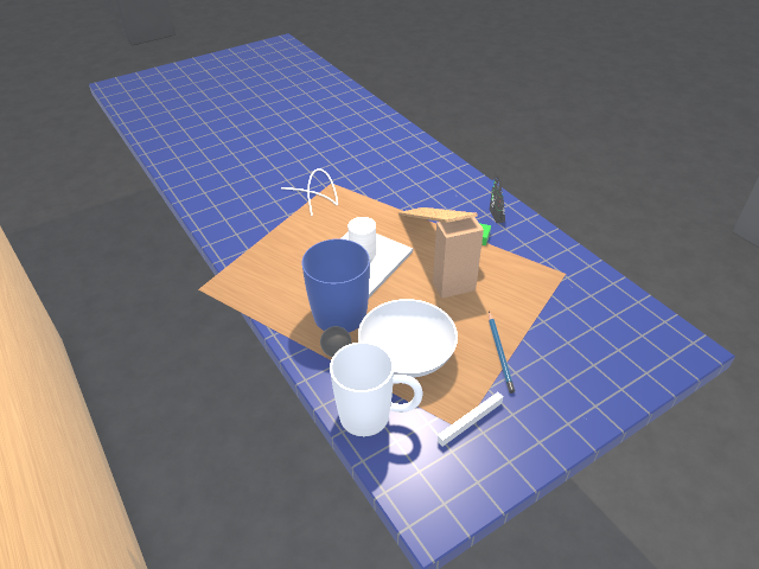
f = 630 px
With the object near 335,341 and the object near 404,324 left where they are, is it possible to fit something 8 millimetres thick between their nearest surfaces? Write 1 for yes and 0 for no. 1
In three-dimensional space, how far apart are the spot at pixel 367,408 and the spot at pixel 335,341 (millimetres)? 136 millimetres
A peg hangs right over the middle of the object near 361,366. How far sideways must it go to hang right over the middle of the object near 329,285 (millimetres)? 181 millimetres
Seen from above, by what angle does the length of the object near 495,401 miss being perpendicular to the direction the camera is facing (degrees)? 38 deg
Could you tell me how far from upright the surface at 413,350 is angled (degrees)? 90 deg
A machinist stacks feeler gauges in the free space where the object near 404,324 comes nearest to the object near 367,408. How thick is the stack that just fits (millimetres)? 15 millimetres
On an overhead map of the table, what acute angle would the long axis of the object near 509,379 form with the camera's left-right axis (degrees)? 85 deg
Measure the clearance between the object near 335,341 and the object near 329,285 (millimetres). 9 millimetres
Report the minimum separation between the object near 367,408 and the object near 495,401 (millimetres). 42 millimetres
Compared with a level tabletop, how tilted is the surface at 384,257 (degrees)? 0 deg
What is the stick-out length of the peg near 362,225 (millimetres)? 55 millimetres
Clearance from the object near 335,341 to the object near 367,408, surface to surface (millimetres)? 57 millimetres
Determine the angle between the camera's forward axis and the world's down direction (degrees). 46 deg
